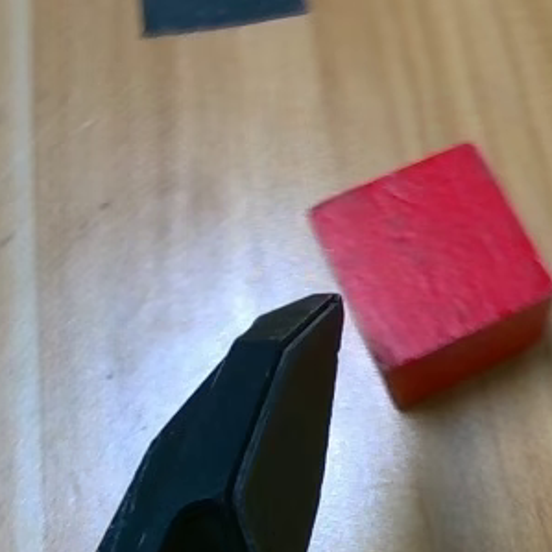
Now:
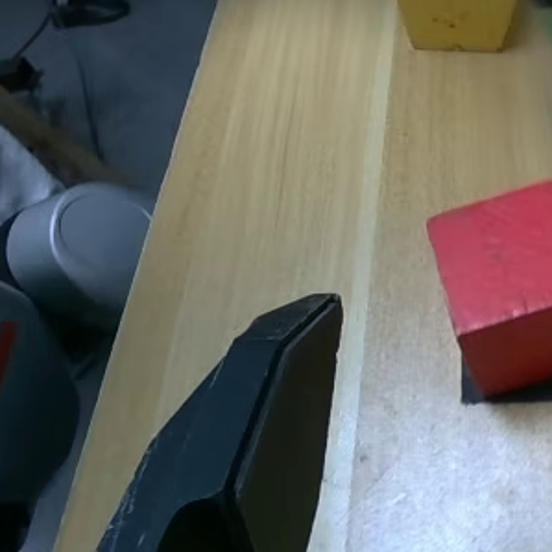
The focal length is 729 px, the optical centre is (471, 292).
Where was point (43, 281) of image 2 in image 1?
out of view
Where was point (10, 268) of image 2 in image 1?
out of view
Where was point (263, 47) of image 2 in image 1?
out of view
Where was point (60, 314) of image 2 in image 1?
out of view
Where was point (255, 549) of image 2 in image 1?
on the gripper
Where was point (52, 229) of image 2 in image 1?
out of view
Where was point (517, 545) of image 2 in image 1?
[210, 134]
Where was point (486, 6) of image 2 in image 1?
out of view
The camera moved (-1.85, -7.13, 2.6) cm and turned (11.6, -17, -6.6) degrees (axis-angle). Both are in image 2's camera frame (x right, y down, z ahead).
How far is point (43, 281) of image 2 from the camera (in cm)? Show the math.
In image 1: out of view, so can't triangulate
Estimated depth ≈ 42.5 cm
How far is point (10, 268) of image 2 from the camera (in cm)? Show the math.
In image 1: out of view, so can't triangulate
Estimated depth ≈ 43.5 cm
